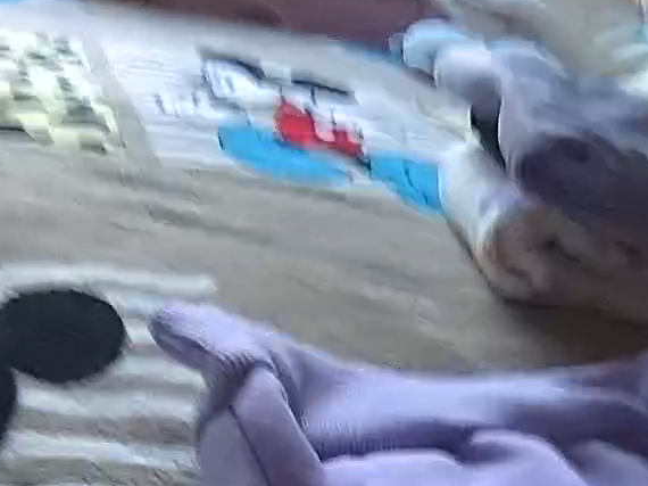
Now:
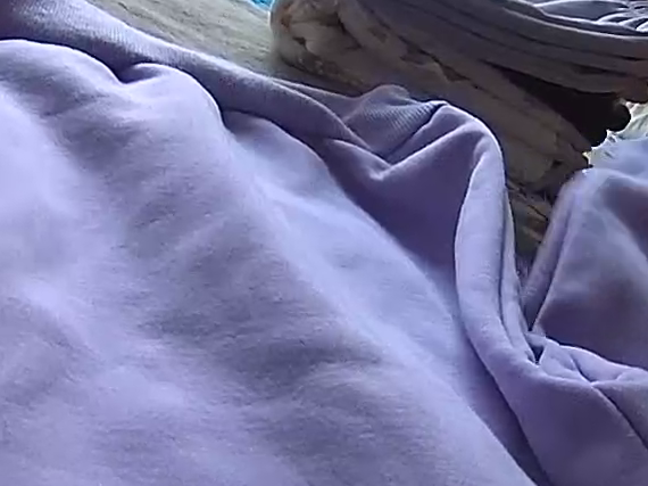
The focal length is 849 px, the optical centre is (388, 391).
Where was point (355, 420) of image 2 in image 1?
out of view
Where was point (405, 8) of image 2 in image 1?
[629, 221]
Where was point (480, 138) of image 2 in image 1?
out of view
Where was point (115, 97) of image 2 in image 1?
out of view
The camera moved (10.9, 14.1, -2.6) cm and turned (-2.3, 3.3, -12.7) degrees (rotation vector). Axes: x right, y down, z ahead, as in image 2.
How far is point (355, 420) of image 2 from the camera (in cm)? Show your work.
In image 1: out of view, so can't triangulate
Depth by eye ≈ 21.5 cm
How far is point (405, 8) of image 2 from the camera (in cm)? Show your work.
In image 1: (629, 221)
Lens distortion: too large to triangulate
Depth by eye ≈ 44.9 cm
